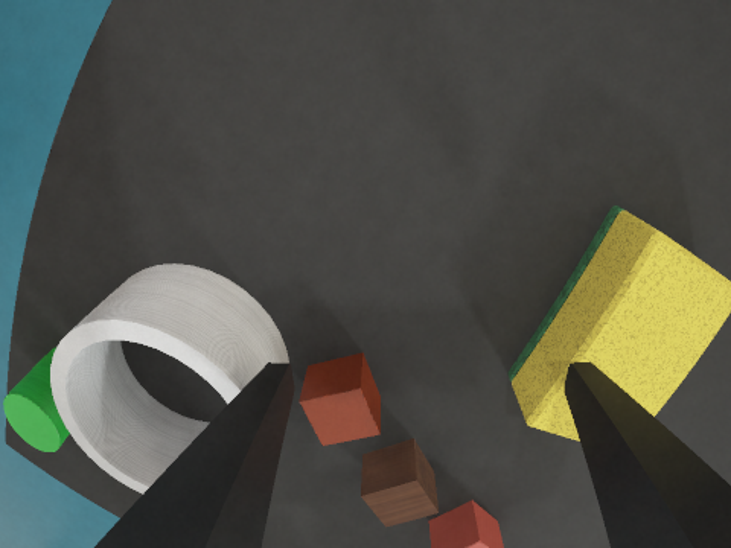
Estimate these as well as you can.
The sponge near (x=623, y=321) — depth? 13.9cm
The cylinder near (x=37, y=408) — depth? 16.1cm
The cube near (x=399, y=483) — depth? 18.5cm
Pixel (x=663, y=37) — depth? 13.1cm
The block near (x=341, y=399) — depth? 16.8cm
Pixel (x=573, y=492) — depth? 22.3cm
